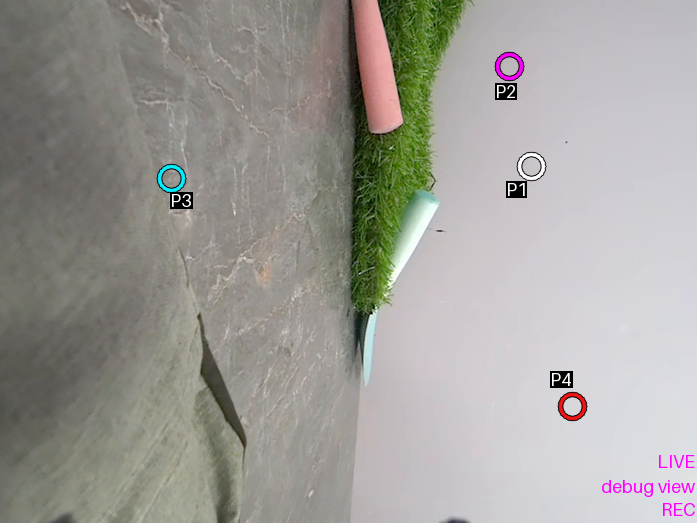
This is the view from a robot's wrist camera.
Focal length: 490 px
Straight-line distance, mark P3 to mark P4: 55 centimetres.
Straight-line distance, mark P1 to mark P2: 11 centimetres.
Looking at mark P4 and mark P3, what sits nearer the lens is mark P3.
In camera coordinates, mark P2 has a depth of 59 centimetres.
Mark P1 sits 59 centimetres from the camera.
